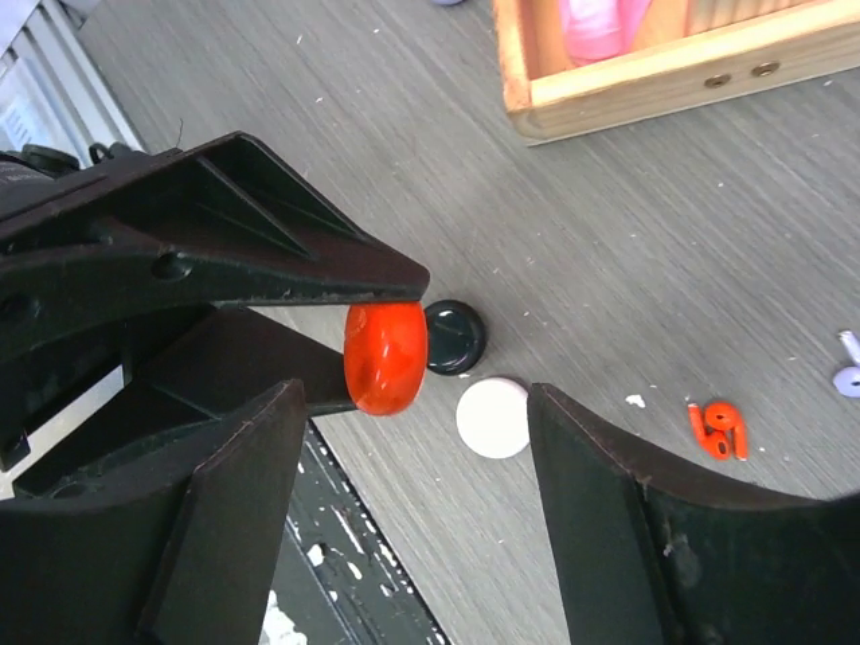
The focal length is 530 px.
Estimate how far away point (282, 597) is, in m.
0.39
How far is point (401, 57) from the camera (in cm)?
37.6
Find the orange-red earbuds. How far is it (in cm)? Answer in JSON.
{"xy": [719, 427], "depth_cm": 28.3}
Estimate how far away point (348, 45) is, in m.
0.39
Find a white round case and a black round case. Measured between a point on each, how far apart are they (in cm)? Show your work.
White round case: at (493, 418), depth ≈ 32.5 cm
Black round case: at (456, 337), depth ≈ 33.4 cm
Gap across the image ≈ 5.4 cm
Depth gap = 33.4 - 32.5 = 0.9 cm
Distance = √(gap across the image² + depth gap²) = √(5.4² + 0.9²) = 5.5 cm
